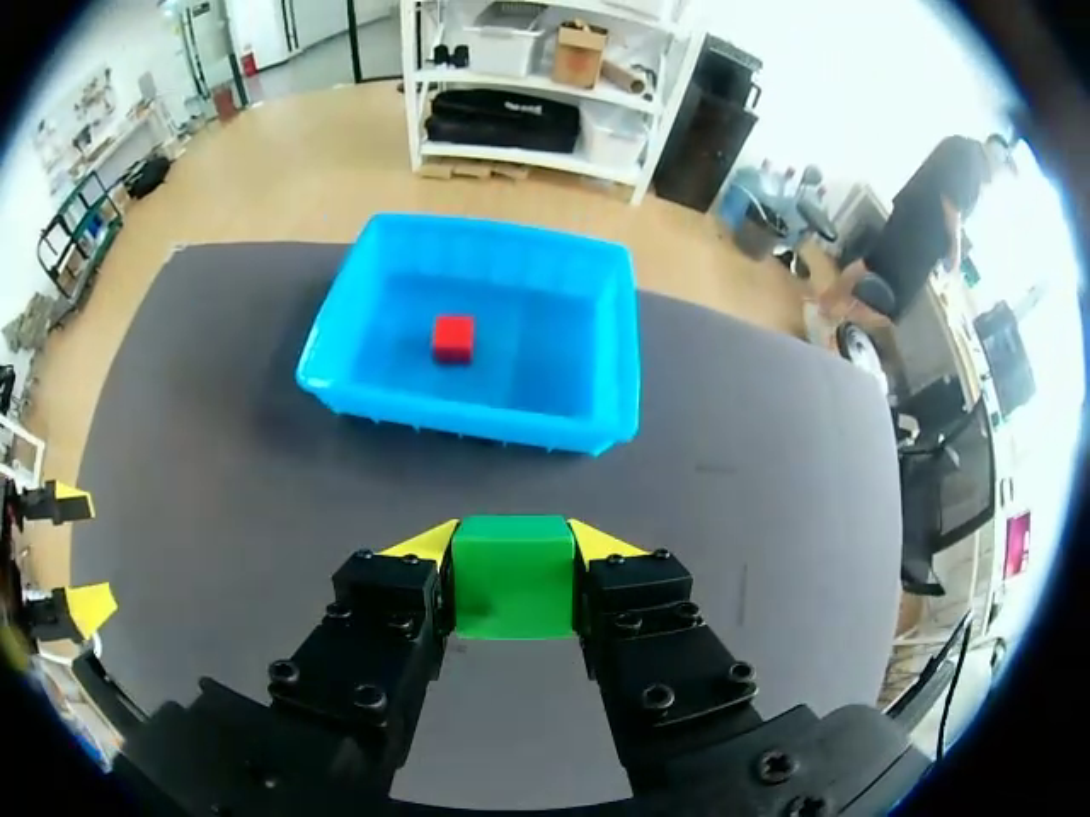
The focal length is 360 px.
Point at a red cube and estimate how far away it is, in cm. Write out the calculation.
Position in the image: (452, 339)
Edge pixels: (453, 315), (453, 361)
Size in pixels = 361 - 315 = 46 px
Actual size ≈ 3.6 cm
Distance from the camera = focal length · actual size / size in pixels = 360 · 3.6 / 46 = 28.2 cm
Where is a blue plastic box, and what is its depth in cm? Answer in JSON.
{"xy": [550, 382], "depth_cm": 30.0}
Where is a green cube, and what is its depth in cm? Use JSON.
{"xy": [513, 560], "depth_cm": 9.0}
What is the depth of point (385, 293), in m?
0.312
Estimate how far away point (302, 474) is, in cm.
24.8
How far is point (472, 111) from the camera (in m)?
1.257
